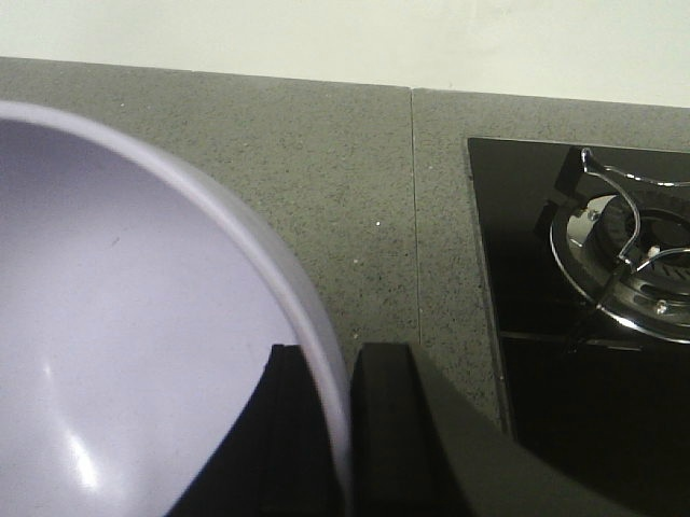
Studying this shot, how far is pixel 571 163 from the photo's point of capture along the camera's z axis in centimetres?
49.6

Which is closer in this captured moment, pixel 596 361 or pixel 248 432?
pixel 248 432

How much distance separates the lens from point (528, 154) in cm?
58.6

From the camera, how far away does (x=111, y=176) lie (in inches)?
5.35

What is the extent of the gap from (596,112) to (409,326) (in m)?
0.410

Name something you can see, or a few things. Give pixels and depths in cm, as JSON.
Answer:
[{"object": "bowl", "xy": [129, 324], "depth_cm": 16.4}]

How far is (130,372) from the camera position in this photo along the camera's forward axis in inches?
6.54

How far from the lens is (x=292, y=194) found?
1.731 ft

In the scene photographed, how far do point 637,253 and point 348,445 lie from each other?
1.363 ft

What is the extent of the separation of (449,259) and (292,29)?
349mm

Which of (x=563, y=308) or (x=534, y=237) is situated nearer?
(x=563, y=308)

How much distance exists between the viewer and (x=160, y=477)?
162 millimetres

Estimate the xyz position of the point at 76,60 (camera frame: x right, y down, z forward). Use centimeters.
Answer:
(-34.1, -23.0, 68.6)

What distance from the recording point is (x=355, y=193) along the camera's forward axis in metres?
0.533

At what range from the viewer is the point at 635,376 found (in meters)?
0.397

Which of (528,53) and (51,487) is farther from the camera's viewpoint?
(528,53)

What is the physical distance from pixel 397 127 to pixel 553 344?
30.8 cm

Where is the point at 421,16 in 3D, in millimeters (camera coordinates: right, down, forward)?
(88, -258, 617)
